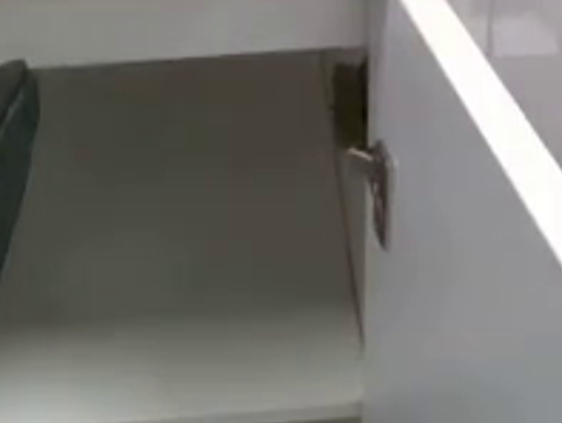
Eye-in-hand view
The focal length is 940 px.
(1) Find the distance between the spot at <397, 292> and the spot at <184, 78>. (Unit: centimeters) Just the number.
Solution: 42.9
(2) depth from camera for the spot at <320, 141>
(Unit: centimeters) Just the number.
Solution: 76.8
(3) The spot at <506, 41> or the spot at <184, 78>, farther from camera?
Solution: spot at <506, 41>
